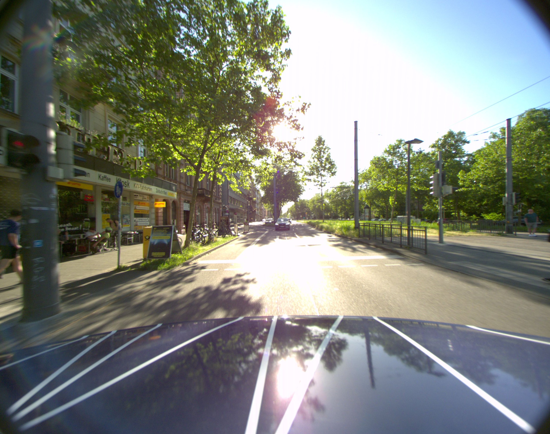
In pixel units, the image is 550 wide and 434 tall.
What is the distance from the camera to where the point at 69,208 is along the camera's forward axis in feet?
47.1

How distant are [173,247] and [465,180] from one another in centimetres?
3355

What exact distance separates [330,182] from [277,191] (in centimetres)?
1737

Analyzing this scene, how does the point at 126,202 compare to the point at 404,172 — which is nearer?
the point at 126,202

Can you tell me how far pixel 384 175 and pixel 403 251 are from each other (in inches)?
863

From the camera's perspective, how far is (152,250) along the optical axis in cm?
690

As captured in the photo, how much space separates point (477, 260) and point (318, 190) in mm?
22632

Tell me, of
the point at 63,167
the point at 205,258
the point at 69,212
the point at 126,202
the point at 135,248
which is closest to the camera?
the point at 63,167

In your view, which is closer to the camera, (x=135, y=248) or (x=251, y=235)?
(x=135, y=248)

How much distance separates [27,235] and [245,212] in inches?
2163

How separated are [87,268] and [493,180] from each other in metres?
36.5

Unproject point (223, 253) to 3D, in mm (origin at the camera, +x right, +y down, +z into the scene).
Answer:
(-2613, 1720, 9566)

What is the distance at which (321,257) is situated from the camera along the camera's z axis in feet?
28.3

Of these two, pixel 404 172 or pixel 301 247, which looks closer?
pixel 301 247

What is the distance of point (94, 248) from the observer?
8.51 metres

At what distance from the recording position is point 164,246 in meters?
6.97

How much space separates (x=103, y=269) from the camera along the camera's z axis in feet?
22.6

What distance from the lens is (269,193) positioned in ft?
148

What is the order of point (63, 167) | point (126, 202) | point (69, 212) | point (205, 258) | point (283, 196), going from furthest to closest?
point (283, 196), point (69, 212), point (126, 202), point (205, 258), point (63, 167)

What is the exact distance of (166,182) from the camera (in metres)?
16.6

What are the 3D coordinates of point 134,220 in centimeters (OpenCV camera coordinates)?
(-955, 12, 1303)

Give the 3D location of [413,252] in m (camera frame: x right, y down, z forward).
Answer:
(5.31, 1.29, 7.46)

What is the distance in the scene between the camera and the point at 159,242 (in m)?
6.98
